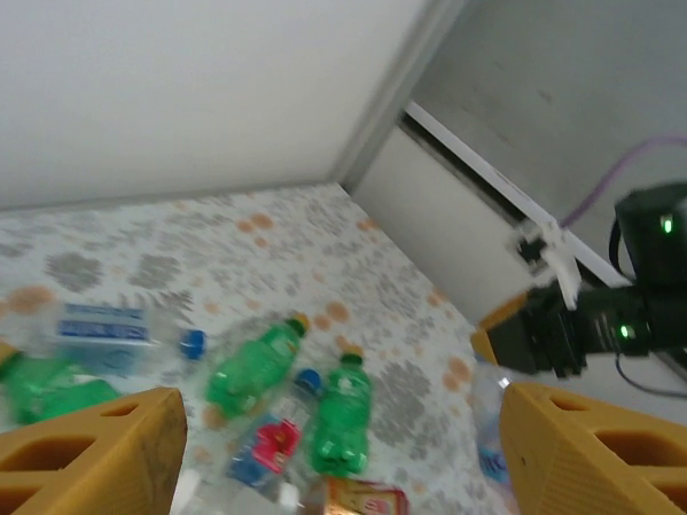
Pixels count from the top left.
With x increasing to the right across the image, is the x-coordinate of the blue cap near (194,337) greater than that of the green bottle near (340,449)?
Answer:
No.
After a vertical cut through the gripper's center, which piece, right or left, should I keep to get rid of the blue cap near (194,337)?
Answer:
Right.
